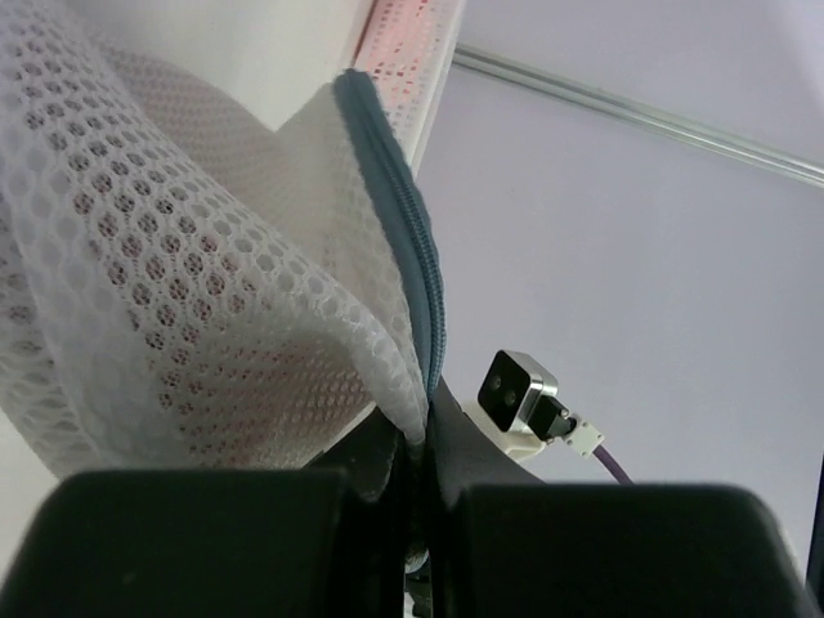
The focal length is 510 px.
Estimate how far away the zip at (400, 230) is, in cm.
11.1
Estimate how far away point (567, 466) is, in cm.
79.8
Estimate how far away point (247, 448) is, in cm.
11.2
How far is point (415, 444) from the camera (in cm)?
9.1
